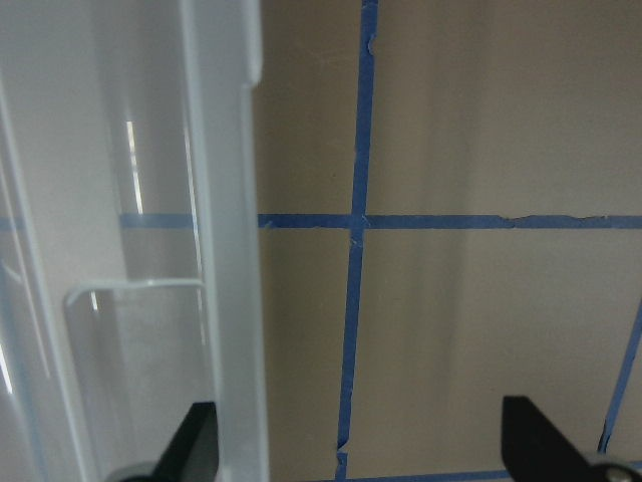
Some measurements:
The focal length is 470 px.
Out of the spot at pixel (217, 430) and the spot at pixel (201, 358), closest to the camera is the spot at pixel (217, 430).
The spot at pixel (2, 47) sits 26.7cm from the camera.
The straight-line distance between the spot at pixel (66, 79) and the spot at pixel (201, 358) is 20.7cm.
The distance between the lens and the spot at pixel (621, 35) is 30.0cm.
From where the picture was taken, the spot at pixel (292, 437) is about 38.4cm away.
The depth of the spot at pixel (349, 65) is 29.0cm.
As the crow flies, the spot at pixel (349, 65) to the spot at pixel (217, 430) is 22.7cm.
